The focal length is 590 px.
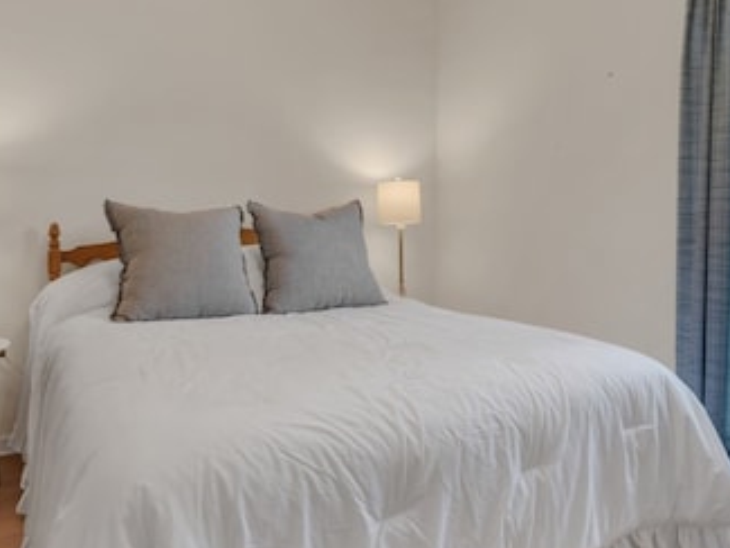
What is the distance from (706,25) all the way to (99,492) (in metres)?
2.61

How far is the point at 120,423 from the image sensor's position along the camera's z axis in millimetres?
1075

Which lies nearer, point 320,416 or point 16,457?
point 320,416

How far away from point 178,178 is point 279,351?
160cm

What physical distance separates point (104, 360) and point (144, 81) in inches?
69.9

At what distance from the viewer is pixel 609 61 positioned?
2.78 meters

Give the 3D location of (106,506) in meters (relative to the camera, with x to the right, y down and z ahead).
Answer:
(-0.40, 0.35, 0.89)

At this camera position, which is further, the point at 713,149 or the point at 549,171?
the point at 549,171

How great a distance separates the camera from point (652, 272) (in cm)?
268

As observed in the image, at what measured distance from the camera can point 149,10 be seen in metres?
2.75

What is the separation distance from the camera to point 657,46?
8.49 feet

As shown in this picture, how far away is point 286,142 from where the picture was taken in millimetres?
3233

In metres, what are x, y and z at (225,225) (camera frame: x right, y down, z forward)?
(-0.58, -0.20, 2.36)

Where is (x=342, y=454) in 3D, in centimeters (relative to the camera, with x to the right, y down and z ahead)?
(-5, 32, 109)

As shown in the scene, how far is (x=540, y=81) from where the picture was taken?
311cm

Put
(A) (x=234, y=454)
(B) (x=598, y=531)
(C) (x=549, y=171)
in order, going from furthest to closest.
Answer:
1. (C) (x=549, y=171)
2. (B) (x=598, y=531)
3. (A) (x=234, y=454)

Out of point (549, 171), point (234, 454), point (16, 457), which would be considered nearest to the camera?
point (234, 454)

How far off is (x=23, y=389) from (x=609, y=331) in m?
2.67

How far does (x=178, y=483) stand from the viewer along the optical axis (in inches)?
36.4

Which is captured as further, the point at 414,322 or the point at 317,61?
the point at 317,61

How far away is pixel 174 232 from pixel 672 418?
1751 mm

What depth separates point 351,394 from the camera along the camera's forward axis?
4.12ft

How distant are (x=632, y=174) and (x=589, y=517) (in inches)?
70.4
